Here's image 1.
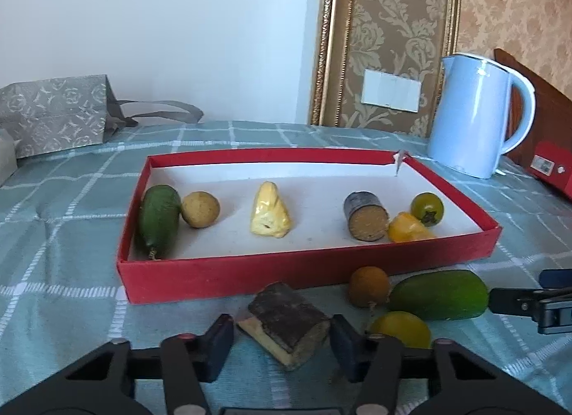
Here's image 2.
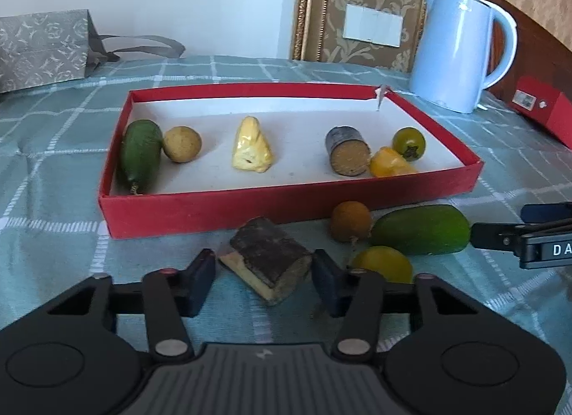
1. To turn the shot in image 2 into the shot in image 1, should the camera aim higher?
Yes.
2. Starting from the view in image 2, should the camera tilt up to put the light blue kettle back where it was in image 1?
Yes.
